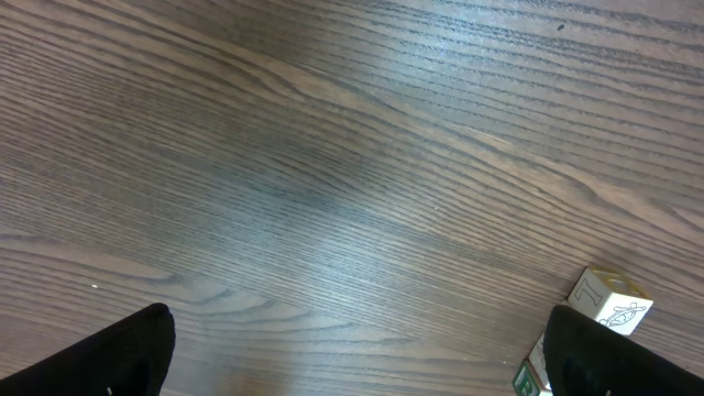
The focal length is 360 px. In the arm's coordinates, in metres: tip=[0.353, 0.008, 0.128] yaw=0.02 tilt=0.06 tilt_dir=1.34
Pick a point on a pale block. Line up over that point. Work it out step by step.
Pale block: pixel (607, 297)
Where the gripper would land: (349, 168)
Offset right in the picture ≈ 0.168 m
Offset up in the picture ≈ -0.077 m
Picture right, in the arm's axes = (cos(yaw), sin(yaw)) = (cos(0.02), sin(0.02)) = (1.000, 0.020)
Picture up, in the arm's axes = (-sin(yaw), cos(yaw)) = (-0.020, 1.000)
Move = offset right * picture right + offset up * picture up = 0.168 * (1.000, 0.020) + (-0.077) * (-0.020, 1.000) = (0.170, -0.074) m
Goal = tip + move = (0.353, 0.008) + (0.170, -0.074) = (0.523, -0.066) m
Distance to move = sqrt(0.170^2 + (-0.074)^2) = 0.185 m
Lined up before moving (within 0.02 m)? 0.185 >= 0.02, so no
